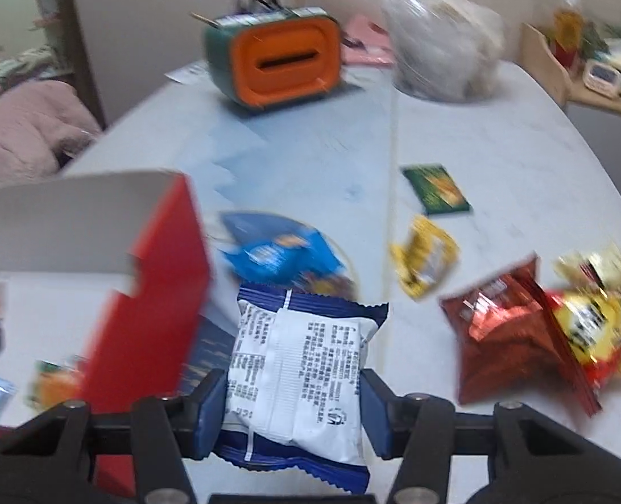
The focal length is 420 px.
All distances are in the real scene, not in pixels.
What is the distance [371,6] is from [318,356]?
3.344 ft

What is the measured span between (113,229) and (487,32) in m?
0.617

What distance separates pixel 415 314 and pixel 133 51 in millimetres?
1173

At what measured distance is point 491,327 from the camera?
255 millimetres

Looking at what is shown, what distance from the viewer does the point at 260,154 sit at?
1.748 feet

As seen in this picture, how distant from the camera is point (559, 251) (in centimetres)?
37.1

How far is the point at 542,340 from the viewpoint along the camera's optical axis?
0.236 metres

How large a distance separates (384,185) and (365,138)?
0.388 ft

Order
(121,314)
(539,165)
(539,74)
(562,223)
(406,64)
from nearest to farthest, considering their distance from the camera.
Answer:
(121,314)
(562,223)
(539,165)
(406,64)
(539,74)

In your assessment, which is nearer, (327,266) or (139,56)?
(327,266)

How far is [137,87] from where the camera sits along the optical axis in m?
1.168

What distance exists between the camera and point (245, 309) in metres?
0.156

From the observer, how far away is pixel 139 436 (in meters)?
0.073

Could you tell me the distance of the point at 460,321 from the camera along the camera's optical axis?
29.0 centimetres

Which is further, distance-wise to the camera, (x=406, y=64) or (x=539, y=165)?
(x=406, y=64)

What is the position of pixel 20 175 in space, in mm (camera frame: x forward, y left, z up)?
(802, 665, 188)

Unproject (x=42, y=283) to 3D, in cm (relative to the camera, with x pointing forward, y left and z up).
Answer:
(36.8, 27.2, -2.9)
